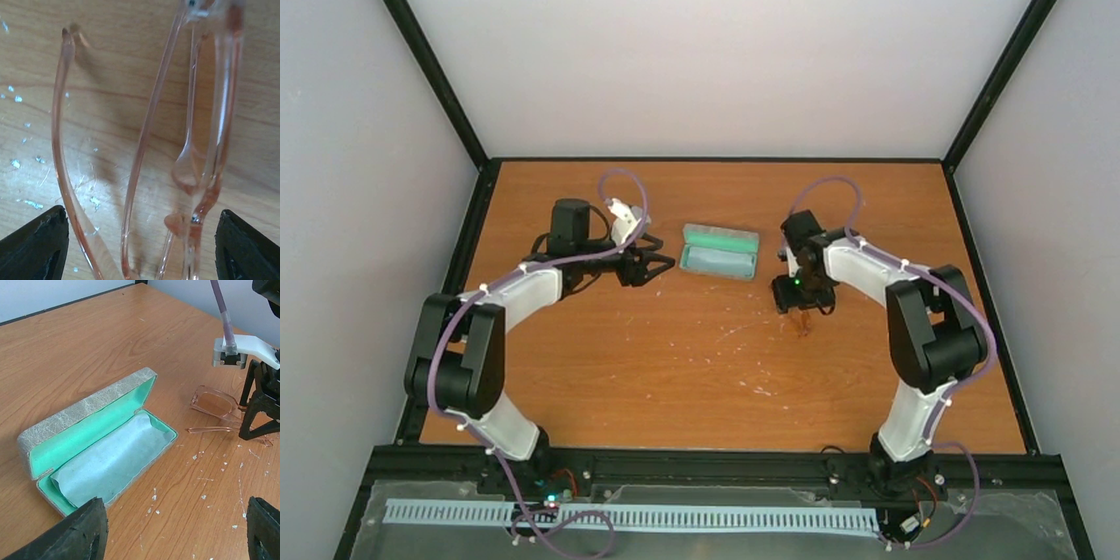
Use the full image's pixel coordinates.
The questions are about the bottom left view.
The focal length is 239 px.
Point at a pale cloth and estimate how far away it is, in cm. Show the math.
Position in the image: (111, 462)
Edge pixels: (68, 500), (154, 427)
Apparent size = sqrt((154 - 68)^2 + (500 - 427)^2) = 113 px
Physical size: about 13.7 cm
Distance from the camera = focal length * physical size / apparent size = 239 * 13.7 / 113 = 29.0 cm
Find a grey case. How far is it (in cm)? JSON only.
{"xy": [89, 410], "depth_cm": 21.4}
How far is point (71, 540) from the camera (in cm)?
6.5
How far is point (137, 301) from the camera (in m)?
0.600
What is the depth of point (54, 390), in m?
0.329
